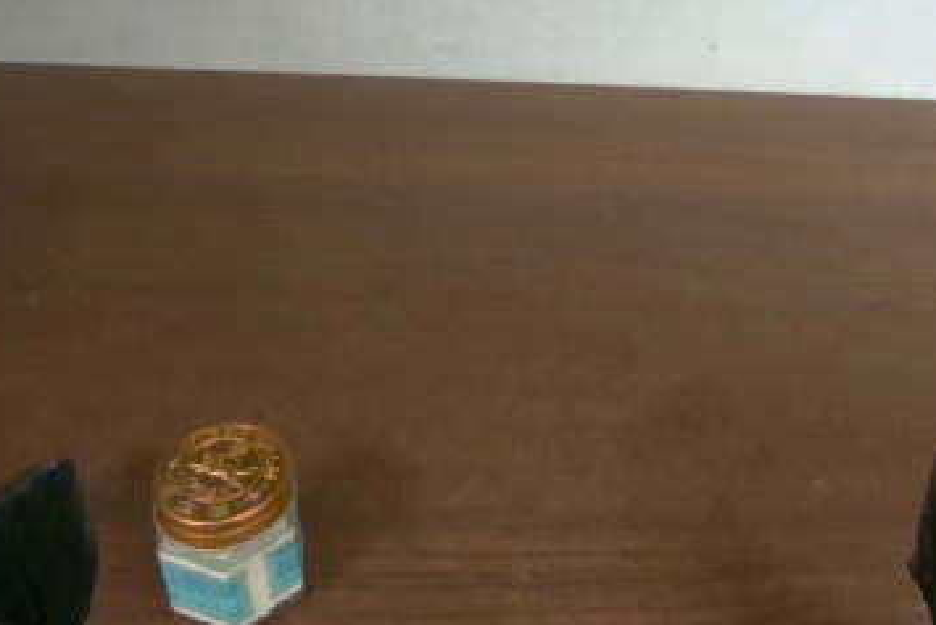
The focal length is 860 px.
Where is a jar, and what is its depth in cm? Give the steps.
Pixel: (228, 520)
Opposite edges: (155, 536), (296, 519)
Apparent size = √((296 − 155)² + (536 − 519)²) = 142 px
Actual size ≈ 3.8 cm
Depth = focal length × actual size / apparent size = 860 × 3.8 / 142 = 23.0 cm
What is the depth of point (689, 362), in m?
0.372
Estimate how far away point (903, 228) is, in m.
0.476
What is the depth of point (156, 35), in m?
0.614
